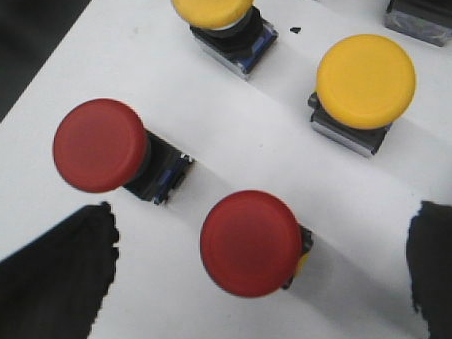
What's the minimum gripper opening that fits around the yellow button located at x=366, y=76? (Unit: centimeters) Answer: approximately 4.2 centimeters
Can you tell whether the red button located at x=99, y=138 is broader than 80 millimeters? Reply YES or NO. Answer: NO
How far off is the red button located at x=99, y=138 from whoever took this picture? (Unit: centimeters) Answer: approximately 20.6 centimeters
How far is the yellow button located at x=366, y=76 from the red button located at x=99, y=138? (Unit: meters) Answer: approximately 0.116 meters
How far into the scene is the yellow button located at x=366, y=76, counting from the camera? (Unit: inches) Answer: approximately 8.3 inches
